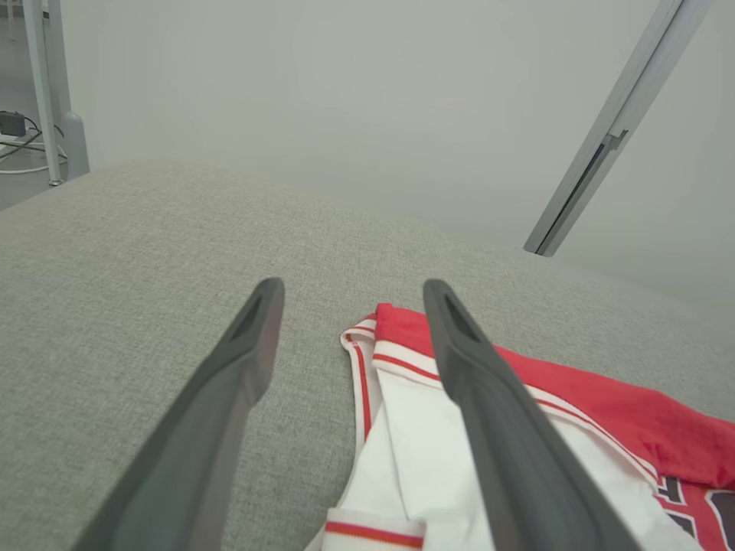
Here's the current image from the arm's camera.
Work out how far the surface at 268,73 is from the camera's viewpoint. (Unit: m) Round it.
about 0.66 m
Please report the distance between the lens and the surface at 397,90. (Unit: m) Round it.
about 0.65 m
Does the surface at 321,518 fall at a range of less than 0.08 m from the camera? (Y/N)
N
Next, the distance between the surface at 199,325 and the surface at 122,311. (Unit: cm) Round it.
about 5 cm
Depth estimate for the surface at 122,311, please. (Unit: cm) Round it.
about 23 cm
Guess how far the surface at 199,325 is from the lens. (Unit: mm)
about 230 mm
